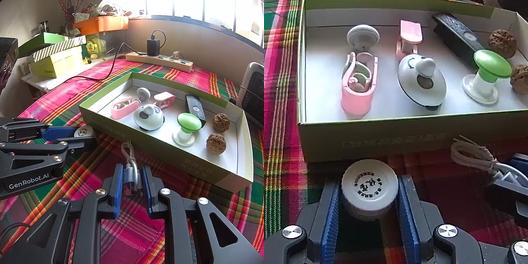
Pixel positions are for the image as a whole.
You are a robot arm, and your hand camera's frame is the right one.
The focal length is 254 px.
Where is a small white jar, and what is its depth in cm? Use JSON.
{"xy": [369, 187], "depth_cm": 11.1}
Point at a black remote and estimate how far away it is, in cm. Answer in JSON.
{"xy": [458, 37], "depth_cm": 20.5}
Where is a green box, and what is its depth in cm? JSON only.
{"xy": [408, 134], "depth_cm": 13.2}
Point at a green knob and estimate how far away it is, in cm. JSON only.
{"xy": [486, 76], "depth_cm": 17.5}
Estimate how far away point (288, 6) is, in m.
0.255
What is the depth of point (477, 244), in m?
0.069
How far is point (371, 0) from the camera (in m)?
0.213
